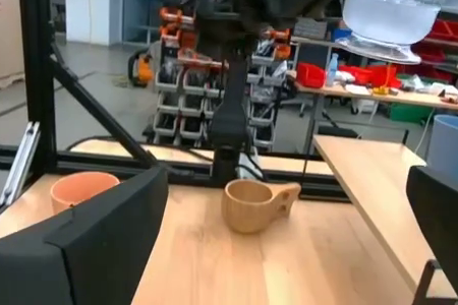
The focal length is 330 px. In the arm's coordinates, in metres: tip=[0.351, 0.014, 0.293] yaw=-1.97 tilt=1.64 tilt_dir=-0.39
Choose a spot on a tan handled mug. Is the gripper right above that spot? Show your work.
Tan handled mug: pixel (253, 205)
Spot straight below the gripper: below the picture
Error right in the picture ≈ 0.016 m
Error up in the picture ≈ 0.380 m
Picture right, in the arm's axes = (cos(yaw), sin(yaw)) = (cos(-1.97), sin(-1.97)) = (-0.389, -0.921)
Picture up, in the arm's axes = (-sin(yaw), cos(yaw)) = (0.921, -0.389)
Move = error right · picture right + error up · picture up = 0.016 · (-0.389, -0.921) + 0.380 · (0.921, -0.389) = (0.344, -0.163) m
New position = tip + move = (0.351, 0.014) + (0.344, -0.163) = (0.695, -0.149) m
Length of the move = √(0.344² + (-0.163)²) = 0.381 m
Lined up (within 0.02 m)? 0.381 ≥ 0.02, so no
